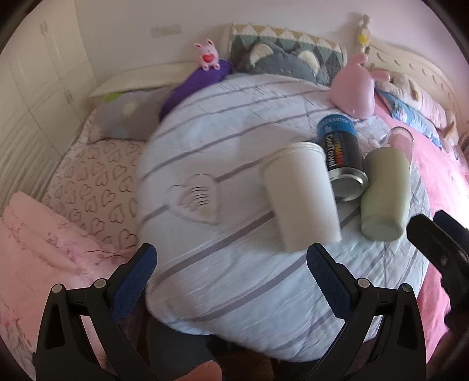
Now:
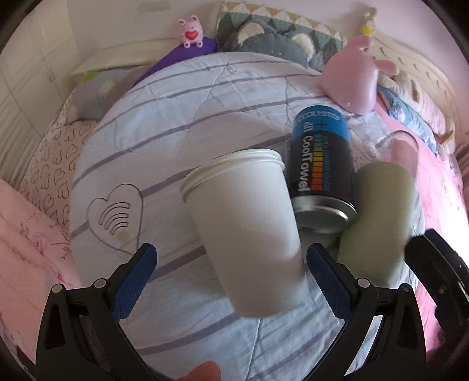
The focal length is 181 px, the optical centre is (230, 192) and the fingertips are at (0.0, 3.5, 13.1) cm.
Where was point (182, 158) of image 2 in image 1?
[241, 156]
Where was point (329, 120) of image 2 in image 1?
[342, 124]
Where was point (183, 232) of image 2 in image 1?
[253, 204]
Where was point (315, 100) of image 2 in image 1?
[328, 111]
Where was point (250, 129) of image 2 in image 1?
[286, 135]
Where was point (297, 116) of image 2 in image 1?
[318, 123]
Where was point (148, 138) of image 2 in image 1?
[211, 142]
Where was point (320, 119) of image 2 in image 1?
[335, 123]
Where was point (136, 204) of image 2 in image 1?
[213, 187]
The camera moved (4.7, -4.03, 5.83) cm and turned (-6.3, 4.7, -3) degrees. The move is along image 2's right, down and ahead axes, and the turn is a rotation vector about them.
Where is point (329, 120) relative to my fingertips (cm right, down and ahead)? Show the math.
In image 1: (342, 124)
Lens distortion: too large to triangulate
Estimated depth: about 13.7 cm
Right of the camera: about 9.0 cm
Down from the camera: about -6.5 cm
From the fingertips = (right, down, depth) - fingertips = (9.0, -6.5, 13.7) - (0.0, 3.5, 13.1) = (9.0, -10.0, 0.6) cm
Between the fingers? no
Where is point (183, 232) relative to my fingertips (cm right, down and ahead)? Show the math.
In image 1: (253, 204)
Lens distortion: small
With the camera's turn undone = (253, 204) rotated by (6.3, -4.7, 3) degrees = (238, 185)
Shift in x = 238 - 183 = 55 px
Pixels from centre = 238 - 230 = 8 px
Depth = (focal length * move right - pixels from centre * move ahead) / shift = (181 * 4.7 - 8 * 5.83) / 55 = (850.7 - 46.64) / 55 = 804.06 / 55 = 14.6 cm
Right of the camera: about -3.9 cm
Down from the camera: about 3.4 cm
From the fingertips = (right, down, depth) - fingertips = (-3.9, 3.4, 14.6) - (0.0, 3.5, 13.1) = (-3.9, -0.1, 1.5) cm
Between the fingers? no
